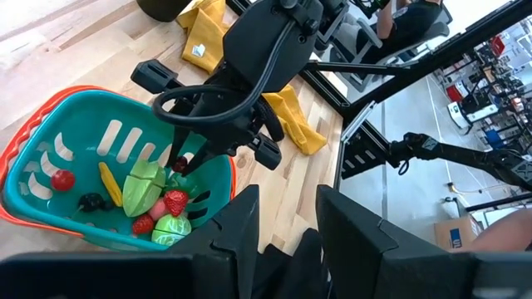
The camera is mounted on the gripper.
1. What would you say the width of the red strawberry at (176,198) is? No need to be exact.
About 3 centimeters.
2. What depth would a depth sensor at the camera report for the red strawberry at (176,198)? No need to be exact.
About 36 centimeters.
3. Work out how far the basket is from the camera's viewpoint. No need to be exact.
About 35 centimeters.
